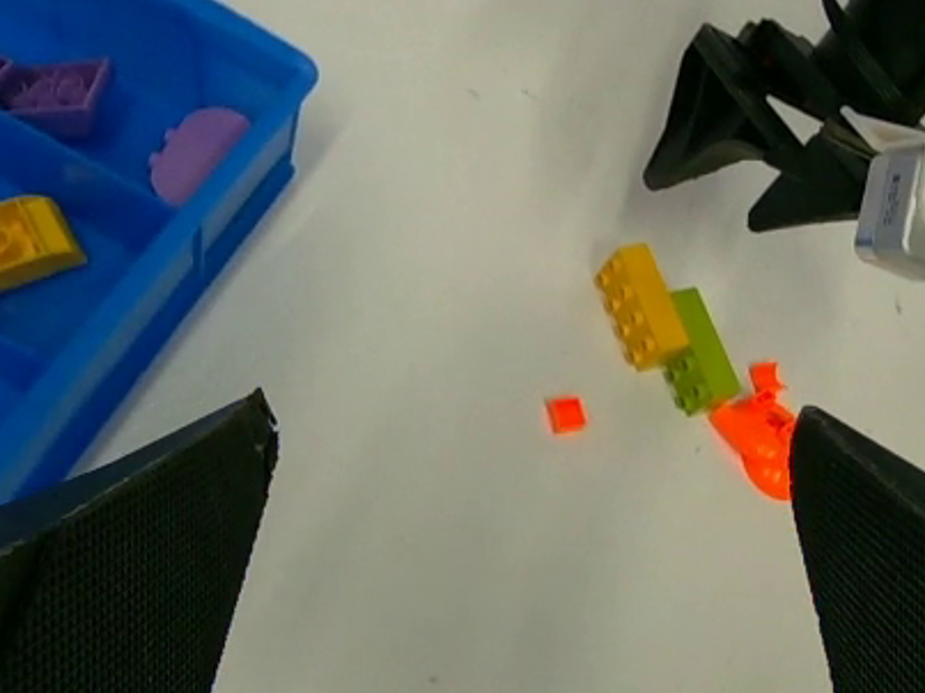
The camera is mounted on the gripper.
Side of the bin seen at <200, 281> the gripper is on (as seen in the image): right
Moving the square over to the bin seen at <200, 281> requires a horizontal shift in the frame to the left.
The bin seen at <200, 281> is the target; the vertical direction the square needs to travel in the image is up.
